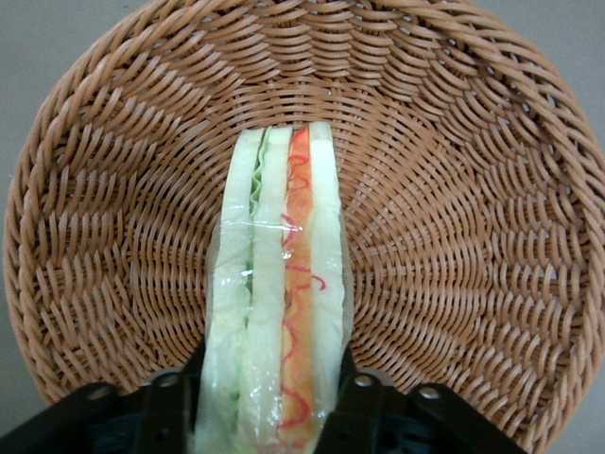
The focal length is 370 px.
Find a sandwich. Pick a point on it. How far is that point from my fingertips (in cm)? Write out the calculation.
Where the fingertips would meet: at (277, 349), depth ≈ 16.3 cm
Sandwich: at (278, 312), depth ≈ 12.7 cm
Forward = object depth - fingertip depth = 12.7 - 16.3 = -3.6 cm
Right of the fingertips ≈ 0.3 cm
Down from the fingertips ≈ -2.4 cm
Straight-line distance = √(forward² + right² + down²) = √((-3.6)² + 0.3² + (-2.4)²) = 4.3 cm
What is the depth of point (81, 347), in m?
0.200
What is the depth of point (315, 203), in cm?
14.9
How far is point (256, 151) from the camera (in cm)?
16.7
